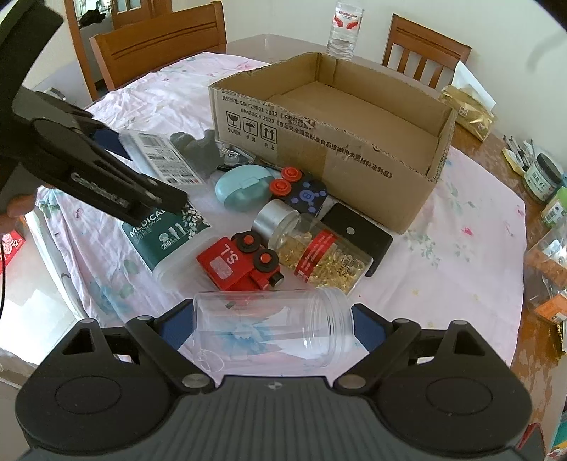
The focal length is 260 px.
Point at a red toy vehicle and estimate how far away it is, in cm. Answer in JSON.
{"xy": [239, 265], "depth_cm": 19.0}
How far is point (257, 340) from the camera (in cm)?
12.2
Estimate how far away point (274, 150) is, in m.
0.26
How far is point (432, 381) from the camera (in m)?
0.05
